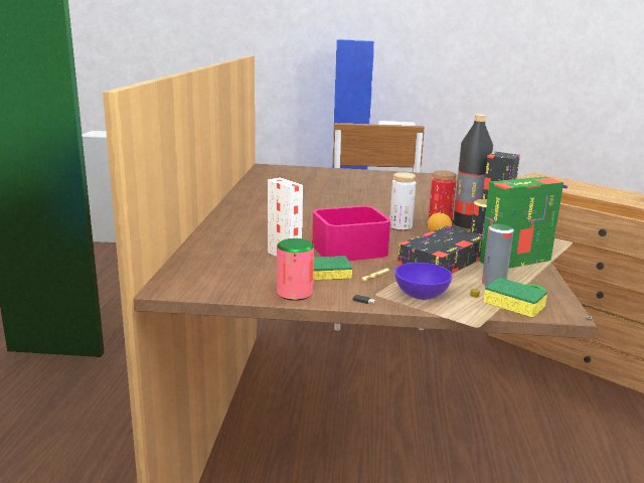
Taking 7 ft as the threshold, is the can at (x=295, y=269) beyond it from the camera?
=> Nope.
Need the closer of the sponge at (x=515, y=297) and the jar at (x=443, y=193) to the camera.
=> sponge
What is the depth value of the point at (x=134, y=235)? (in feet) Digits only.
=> 4.0
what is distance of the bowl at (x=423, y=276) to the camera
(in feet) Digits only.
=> 4.3
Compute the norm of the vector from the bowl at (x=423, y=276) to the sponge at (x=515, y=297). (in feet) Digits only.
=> 0.7
